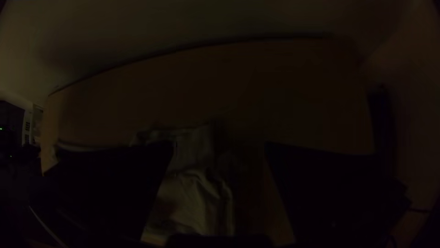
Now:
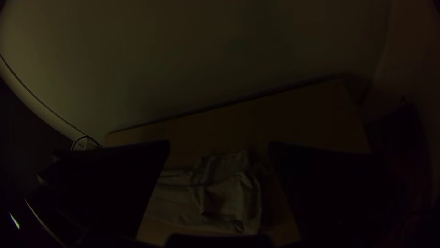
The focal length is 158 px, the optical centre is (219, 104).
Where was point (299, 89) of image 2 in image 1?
[293, 41]
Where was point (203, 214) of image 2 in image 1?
[148, 220]
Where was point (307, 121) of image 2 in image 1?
[306, 89]
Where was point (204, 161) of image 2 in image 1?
[142, 139]
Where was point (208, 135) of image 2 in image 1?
[149, 95]
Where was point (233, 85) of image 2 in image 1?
[194, 19]
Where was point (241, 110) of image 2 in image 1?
[202, 58]
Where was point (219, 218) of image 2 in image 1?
[172, 226]
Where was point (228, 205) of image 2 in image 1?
[182, 212]
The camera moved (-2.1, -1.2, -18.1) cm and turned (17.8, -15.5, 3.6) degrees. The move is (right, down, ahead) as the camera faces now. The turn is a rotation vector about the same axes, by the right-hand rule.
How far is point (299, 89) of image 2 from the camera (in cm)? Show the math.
Same point in image 1: (293, 41)
Lens distortion: too large to triangulate
Estimated depth ≈ 44.7 cm
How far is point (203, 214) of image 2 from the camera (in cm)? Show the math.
Same point in image 1: (148, 220)
Lens distortion: too large to triangulate
Estimated depth ≈ 34.0 cm
